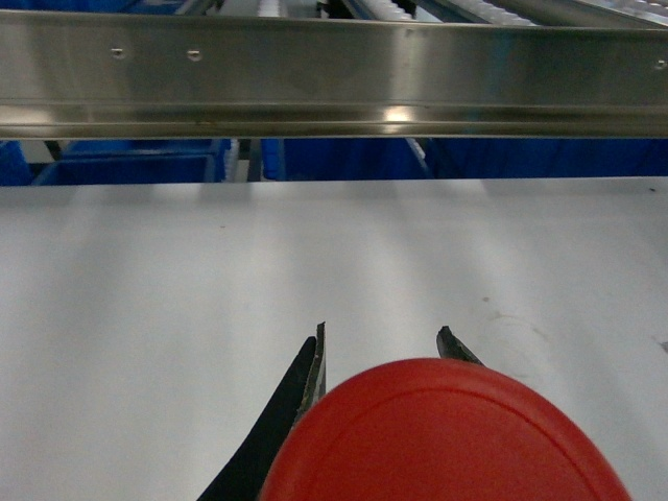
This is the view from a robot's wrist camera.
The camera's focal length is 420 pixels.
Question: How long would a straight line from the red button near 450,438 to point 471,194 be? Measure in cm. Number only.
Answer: 45.9

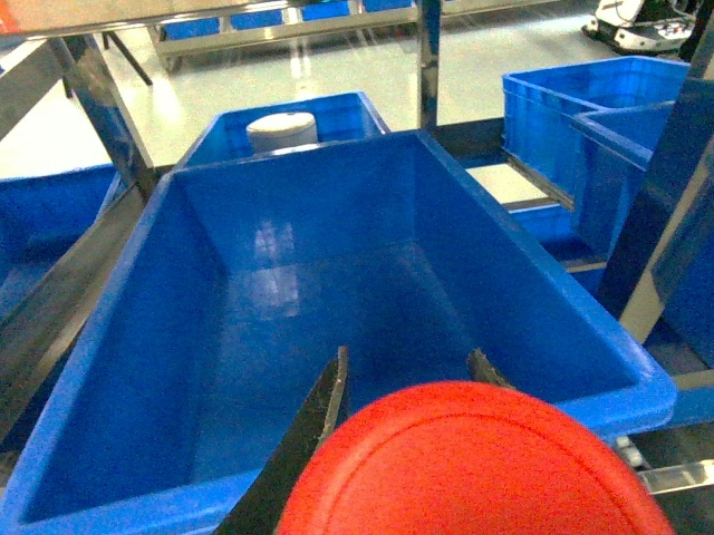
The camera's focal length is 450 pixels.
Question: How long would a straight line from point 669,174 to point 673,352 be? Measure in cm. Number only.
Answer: 25.9

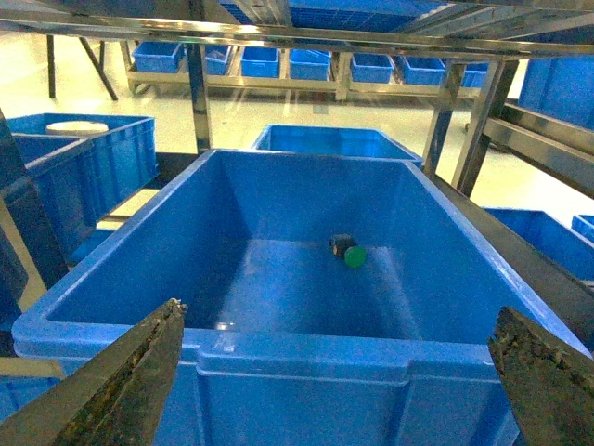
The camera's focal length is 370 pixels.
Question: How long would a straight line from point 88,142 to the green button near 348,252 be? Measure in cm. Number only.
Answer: 48.7

